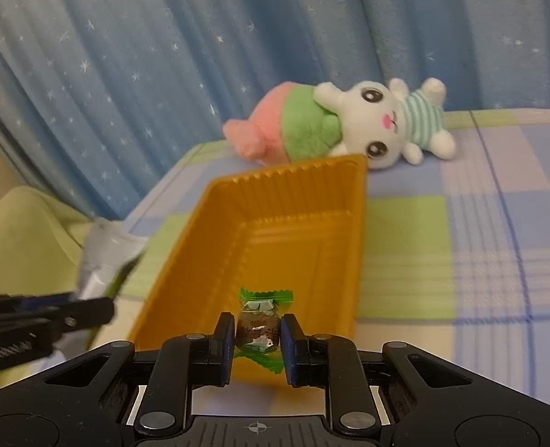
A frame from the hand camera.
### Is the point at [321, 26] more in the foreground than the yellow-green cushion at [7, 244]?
yes

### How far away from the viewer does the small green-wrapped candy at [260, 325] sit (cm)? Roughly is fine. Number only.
14

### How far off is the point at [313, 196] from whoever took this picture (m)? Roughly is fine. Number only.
0.42

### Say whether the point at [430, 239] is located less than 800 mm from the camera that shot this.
yes

